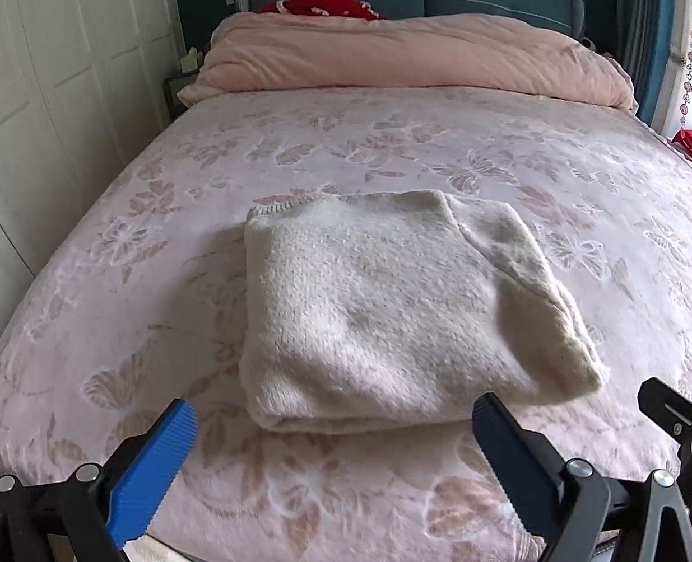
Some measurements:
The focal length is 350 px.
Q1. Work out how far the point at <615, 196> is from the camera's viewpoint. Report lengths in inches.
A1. 18.6 inches, roughly.

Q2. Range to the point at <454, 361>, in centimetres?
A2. Roughly 20.2 centimetres.

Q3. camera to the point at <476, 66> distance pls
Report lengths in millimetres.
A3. Approximately 842 millimetres.

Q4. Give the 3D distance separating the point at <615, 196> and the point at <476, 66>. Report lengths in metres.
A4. Around 0.620 metres.

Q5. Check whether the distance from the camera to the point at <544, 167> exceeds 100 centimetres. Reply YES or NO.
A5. NO

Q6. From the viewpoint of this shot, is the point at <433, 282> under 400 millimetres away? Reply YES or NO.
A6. YES

